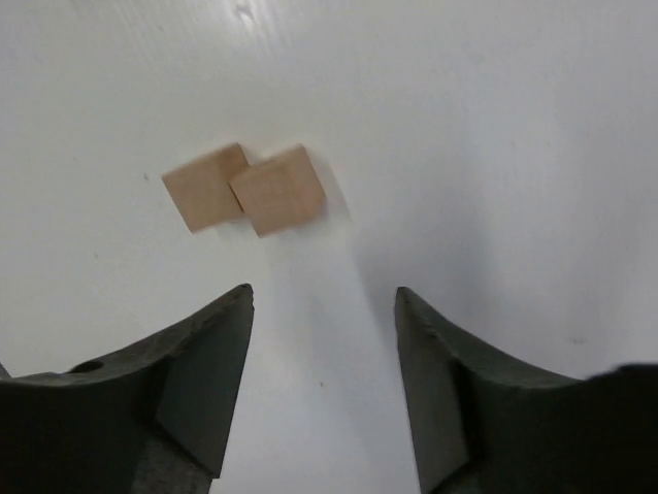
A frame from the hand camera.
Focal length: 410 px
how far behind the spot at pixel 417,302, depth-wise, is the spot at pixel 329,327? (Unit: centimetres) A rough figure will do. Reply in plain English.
Approximately 12 cm.
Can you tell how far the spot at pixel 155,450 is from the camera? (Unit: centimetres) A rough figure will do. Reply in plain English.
About 7 cm from the camera.
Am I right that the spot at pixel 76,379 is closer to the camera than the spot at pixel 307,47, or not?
Yep
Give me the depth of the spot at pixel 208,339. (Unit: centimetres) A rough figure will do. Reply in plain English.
It's 10 cm away.
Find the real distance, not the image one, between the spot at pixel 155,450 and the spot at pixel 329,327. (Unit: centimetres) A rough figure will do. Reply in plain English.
It's about 17 cm.
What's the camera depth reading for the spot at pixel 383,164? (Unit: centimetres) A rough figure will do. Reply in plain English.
Its depth is about 19 cm.
